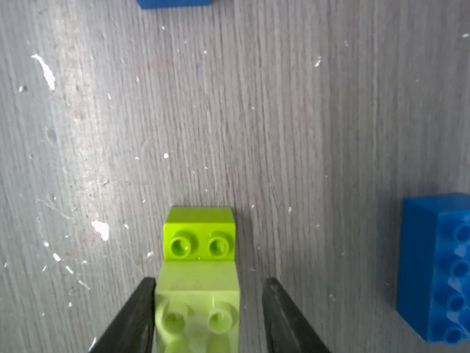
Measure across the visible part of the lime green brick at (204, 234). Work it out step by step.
Real span ≈ 3.0 cm
Edges: (163, 234), (235, 234)
Apparent span = 235 - 163 = 72 px
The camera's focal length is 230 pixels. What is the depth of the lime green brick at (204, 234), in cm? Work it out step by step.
Depth = focal length × real span / apparent span = 230 × 3.0 / 72 = 9.6 cm
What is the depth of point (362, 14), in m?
0.11
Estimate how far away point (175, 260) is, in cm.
9.6
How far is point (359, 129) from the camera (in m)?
0.12
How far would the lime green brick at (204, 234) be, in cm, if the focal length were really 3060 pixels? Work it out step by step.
Depth = focal length × real span / apparent span = 3060 × 3.0 / 72 = 127.5 cm
